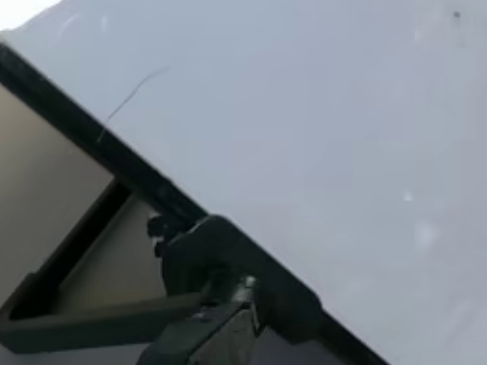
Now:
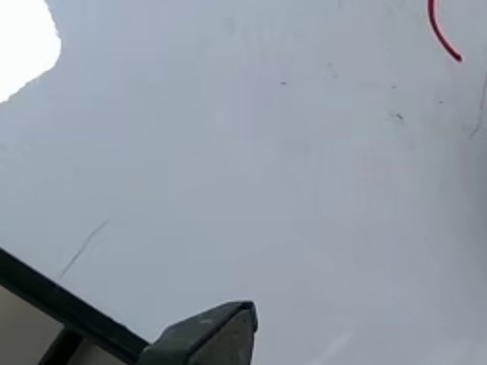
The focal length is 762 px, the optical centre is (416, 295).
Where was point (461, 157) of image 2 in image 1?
out of view
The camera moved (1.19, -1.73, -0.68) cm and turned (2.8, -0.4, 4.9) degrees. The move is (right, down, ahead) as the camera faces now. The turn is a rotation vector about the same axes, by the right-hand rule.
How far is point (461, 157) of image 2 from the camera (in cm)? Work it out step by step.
Same point in image 1: out of view, so can't triangulate
Depth by eye ≈ 24.6 cm
